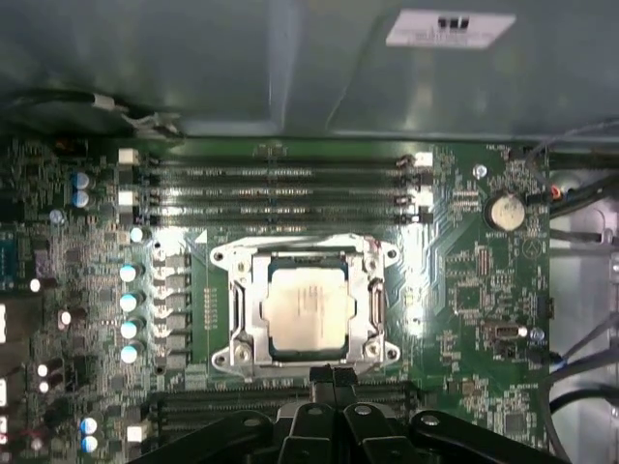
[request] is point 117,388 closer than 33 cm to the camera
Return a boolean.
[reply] true
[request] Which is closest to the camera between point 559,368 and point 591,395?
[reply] point 559,368
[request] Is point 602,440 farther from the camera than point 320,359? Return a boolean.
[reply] true
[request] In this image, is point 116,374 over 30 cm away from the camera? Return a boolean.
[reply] false
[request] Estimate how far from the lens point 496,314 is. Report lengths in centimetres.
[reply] 22.2
